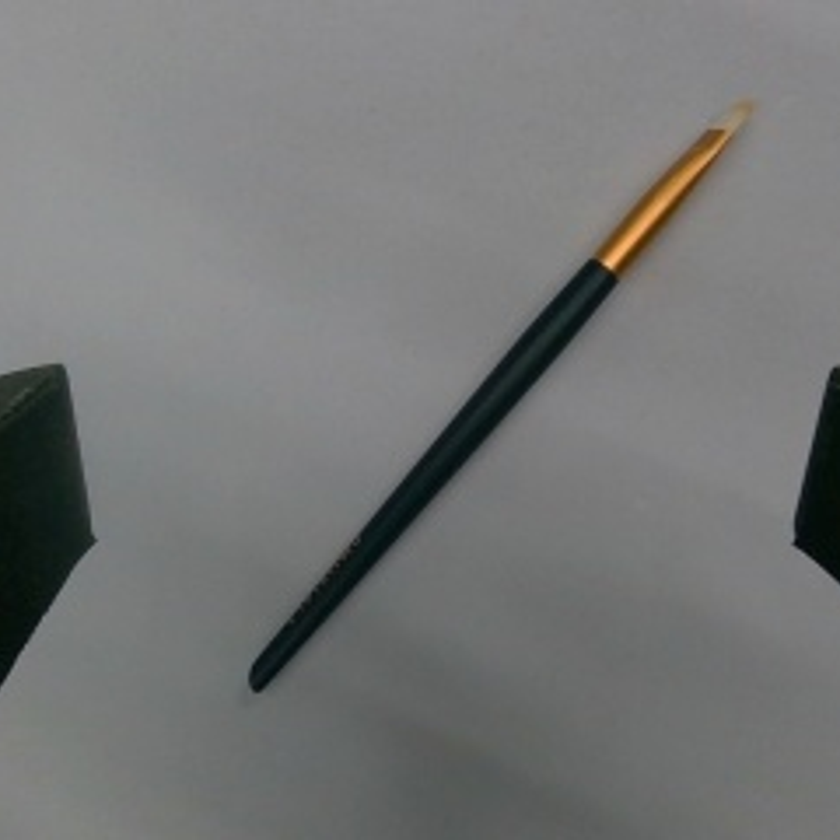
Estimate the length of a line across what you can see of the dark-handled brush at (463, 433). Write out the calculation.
True size ≈ 15.1 cm
Edge pixels: (249, 688), (742, 105)
Apparent size = sqrt((742 - 249)^2 + (688 - 105)^2) = 764 px
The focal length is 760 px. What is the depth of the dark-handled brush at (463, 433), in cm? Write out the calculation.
Distance from the camera = focal length * true size / apparent size = 760 * 15.1 / 764 = 15.0 cm
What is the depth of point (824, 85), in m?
0.15
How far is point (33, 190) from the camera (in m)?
0.16
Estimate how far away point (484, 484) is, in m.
0.15
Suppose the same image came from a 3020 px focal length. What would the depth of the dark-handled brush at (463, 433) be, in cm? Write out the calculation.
Distance from the camera = focal length * true size / apparent size = 3020 * 15.1 / 764 = 59.7 cm
